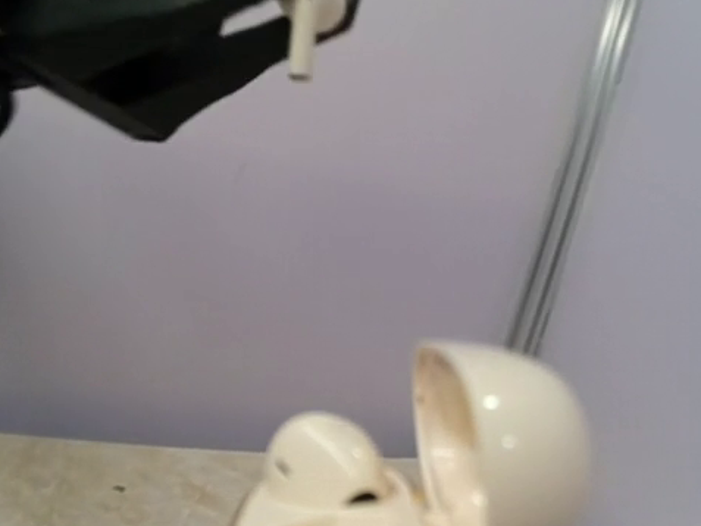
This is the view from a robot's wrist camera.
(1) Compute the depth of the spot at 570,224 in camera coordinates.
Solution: 925 mm.
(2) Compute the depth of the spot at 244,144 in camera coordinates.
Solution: 765 mm.
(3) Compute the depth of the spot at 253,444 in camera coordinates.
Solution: 876 mm.
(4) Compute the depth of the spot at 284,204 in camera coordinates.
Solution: 801 mm.
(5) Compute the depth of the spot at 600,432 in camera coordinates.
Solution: 832 mm.
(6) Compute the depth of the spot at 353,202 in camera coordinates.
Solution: 830 mm.
